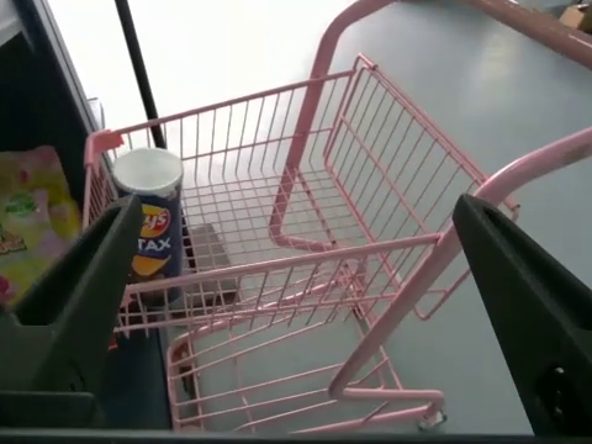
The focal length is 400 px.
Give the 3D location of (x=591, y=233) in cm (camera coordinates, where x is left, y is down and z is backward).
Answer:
(-105.0, 4.2, -153.8)

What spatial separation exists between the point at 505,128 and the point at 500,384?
129.9cm

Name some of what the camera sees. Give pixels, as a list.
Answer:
- cart (279, 265)

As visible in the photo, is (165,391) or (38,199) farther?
(165,391)

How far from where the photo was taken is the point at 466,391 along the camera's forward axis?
1.087 meters

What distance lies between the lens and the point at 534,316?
0.089 meters

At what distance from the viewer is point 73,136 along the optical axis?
0.629 metres

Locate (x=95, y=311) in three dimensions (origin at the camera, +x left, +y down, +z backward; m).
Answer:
(0.044, 0.020, -0.085)

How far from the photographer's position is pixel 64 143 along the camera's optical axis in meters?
0.630

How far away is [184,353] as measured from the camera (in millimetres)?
1017

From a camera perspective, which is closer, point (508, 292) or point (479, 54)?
point (508, 292)

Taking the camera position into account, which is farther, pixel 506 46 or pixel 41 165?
pixel 506 46

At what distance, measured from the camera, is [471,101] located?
2.108 meters

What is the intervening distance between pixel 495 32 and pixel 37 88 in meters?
2.808

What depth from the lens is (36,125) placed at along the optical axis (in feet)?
1.980

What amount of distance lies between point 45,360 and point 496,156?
201.6 centimetres

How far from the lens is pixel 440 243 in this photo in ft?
1.414

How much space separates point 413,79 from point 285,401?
72.40 inches
